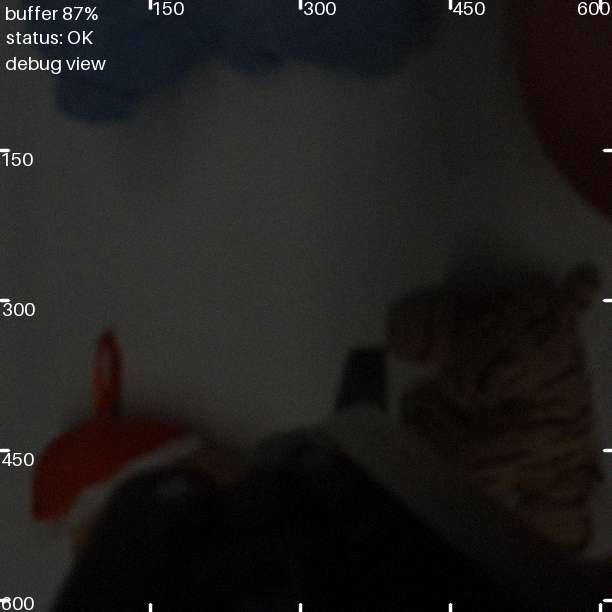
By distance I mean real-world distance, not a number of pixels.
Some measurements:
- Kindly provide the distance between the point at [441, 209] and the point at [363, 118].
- 5.3 centimeters.
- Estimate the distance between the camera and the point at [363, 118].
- 34.4 centimeters.
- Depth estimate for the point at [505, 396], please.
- 30.4 centimeters.
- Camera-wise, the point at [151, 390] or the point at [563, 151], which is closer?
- The point at [563, 151].
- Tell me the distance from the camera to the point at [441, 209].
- 34.9 centimeters.
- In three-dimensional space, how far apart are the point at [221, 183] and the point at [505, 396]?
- 16.0 centimeters.
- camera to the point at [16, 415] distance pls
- 41.5 centimeters.
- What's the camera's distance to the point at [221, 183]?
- 36.4 centimeters.
